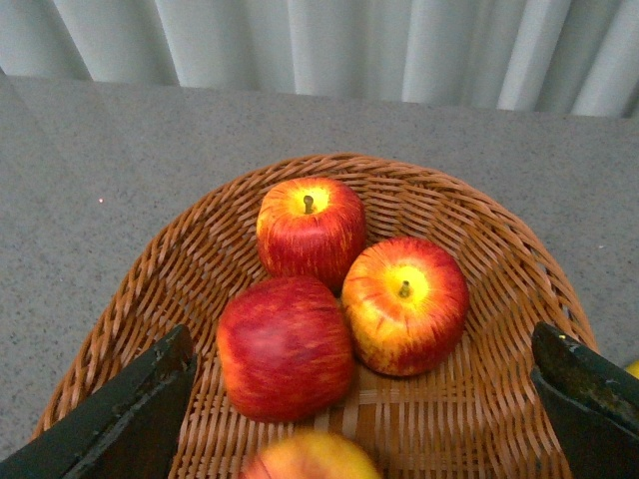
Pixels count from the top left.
> What is the depth gap between the gripper fingertips and the brown wicker basket near (469,418), along the approach direction only? A rough figure will do.
Roughly 0.06 m
> By how much should the gripper move forward to bring its tips level with the red apple near (404,293)? A rough figure will do.
Roughly 0.08 m
> left or right for the red apple near (404,293)
Right
> If I want the fingers aimed exactly at the brown wicker basket near (469,418), how do I shift them without going forward? A rough figure will do.
0.07 m right / 0.12 m down
